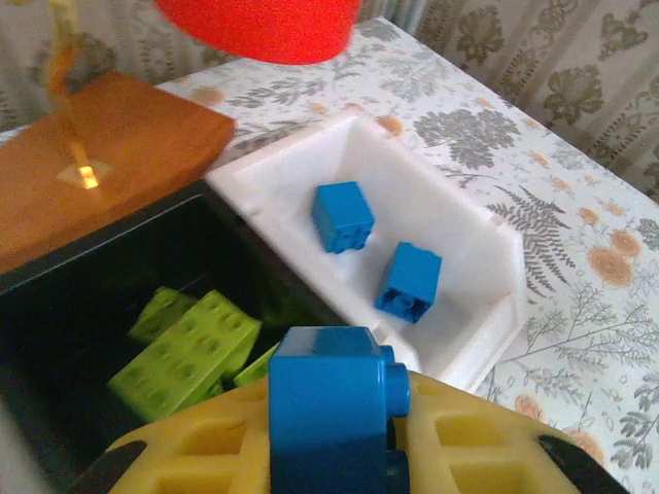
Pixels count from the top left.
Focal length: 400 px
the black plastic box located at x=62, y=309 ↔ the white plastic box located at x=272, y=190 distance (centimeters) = 12.9
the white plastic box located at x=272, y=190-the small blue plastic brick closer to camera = small blue plastic brick
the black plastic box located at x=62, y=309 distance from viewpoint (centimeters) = 18.0
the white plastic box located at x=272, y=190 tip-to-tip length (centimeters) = 19.3
